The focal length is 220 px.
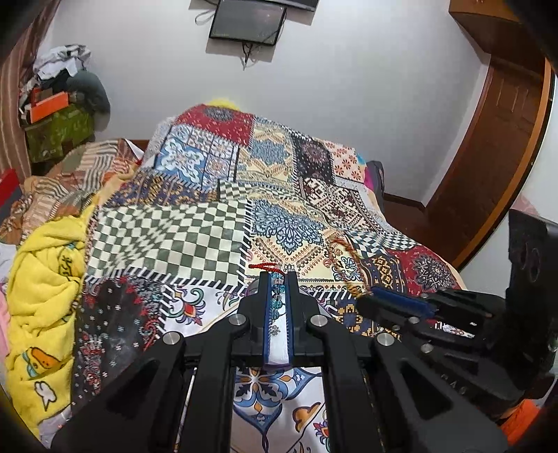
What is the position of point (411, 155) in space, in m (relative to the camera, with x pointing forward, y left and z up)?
(1.594, -1.179, 0.620)

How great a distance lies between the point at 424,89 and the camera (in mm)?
1159

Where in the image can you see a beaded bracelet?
[276,296]

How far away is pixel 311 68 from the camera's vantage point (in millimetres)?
1086

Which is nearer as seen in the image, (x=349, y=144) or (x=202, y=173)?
(x=202, y=173)

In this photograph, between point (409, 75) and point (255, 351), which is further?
point (409, 75)

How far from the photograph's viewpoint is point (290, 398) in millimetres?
158

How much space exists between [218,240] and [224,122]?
489mm

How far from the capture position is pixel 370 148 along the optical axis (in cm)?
153.1

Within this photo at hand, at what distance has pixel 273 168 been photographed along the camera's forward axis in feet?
1.954

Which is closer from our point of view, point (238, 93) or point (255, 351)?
point (255, 351)

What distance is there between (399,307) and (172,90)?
4.978ft

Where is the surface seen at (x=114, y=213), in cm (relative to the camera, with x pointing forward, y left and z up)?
(26.9, 26.5, 1.7)

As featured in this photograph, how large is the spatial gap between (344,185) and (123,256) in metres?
0.636

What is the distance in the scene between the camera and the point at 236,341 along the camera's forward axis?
71 mm

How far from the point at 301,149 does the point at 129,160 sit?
681 mm

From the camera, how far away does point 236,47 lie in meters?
0.939

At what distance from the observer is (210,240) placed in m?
0.257
